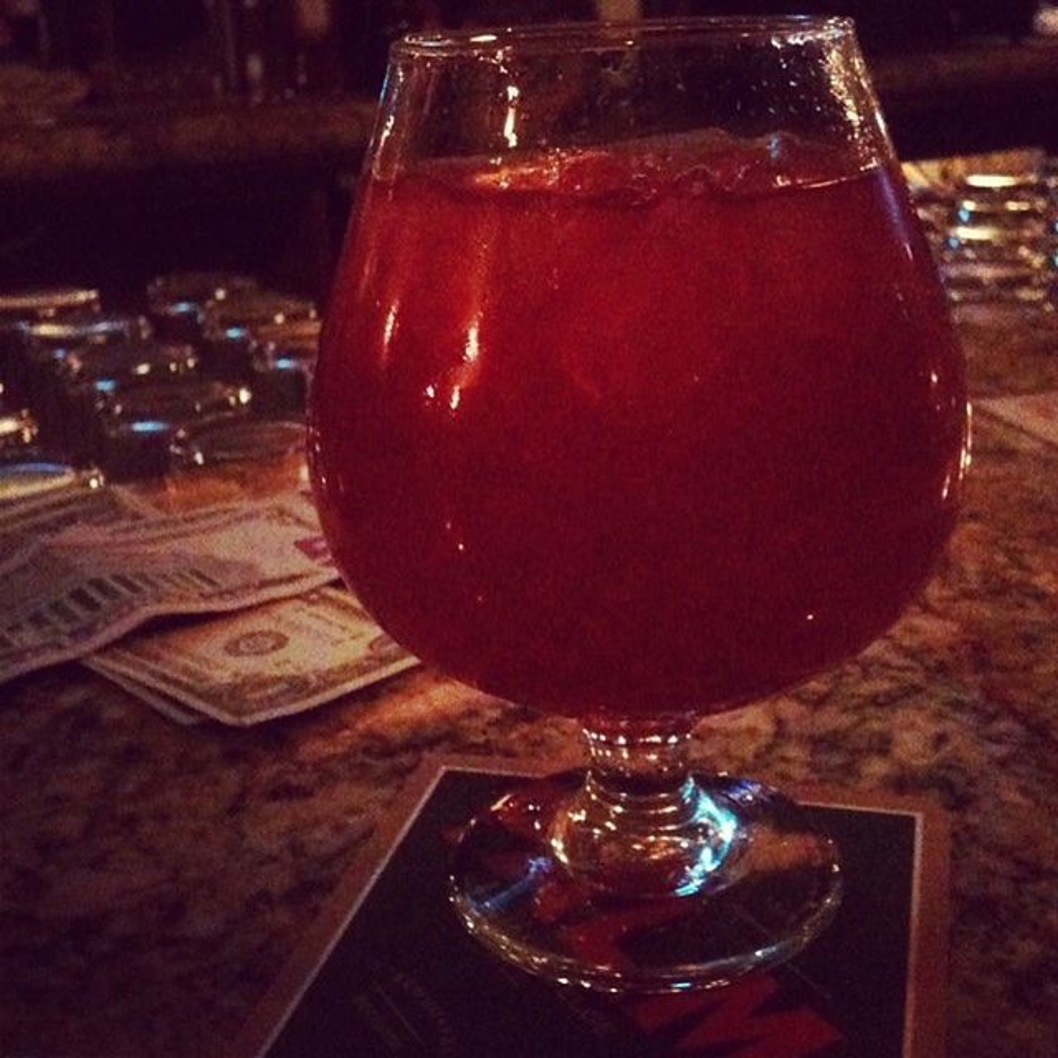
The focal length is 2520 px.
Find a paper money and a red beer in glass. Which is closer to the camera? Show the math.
Paper money: at (257, 658), depth ≈ 50.8 cm
Red beer in glass: at (640, 442), depth ≈ 37.2 cm
Depths: 37.2 < 50.8
Closer: red beer in glass
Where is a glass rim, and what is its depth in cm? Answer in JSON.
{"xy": [622, 35], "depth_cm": 39.0}
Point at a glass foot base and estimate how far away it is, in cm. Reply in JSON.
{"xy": [645, 928], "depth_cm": 40.5}
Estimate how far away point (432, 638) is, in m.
0.400
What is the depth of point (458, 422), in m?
0.380
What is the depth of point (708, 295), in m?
0.376
